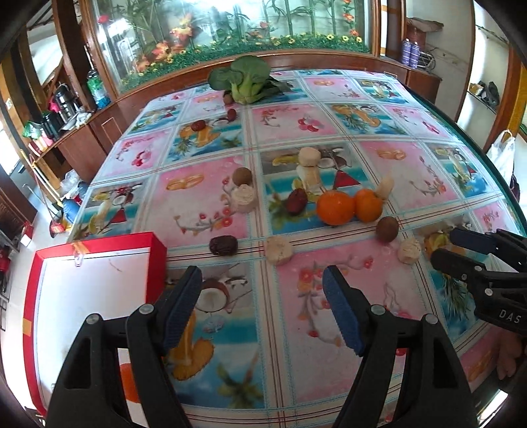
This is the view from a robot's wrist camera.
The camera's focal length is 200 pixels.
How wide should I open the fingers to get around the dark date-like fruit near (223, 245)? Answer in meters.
Around 0.026 meters.
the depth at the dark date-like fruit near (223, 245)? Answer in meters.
Around 0.172 meters.
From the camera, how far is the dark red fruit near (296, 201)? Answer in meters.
Around 0.188 meters.
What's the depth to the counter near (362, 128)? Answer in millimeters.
Around 277 millimeters.
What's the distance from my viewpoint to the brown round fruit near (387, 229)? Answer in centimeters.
Around 15.4 centimeters.
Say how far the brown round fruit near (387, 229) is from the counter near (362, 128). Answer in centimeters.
Around 20.4 centimeters.
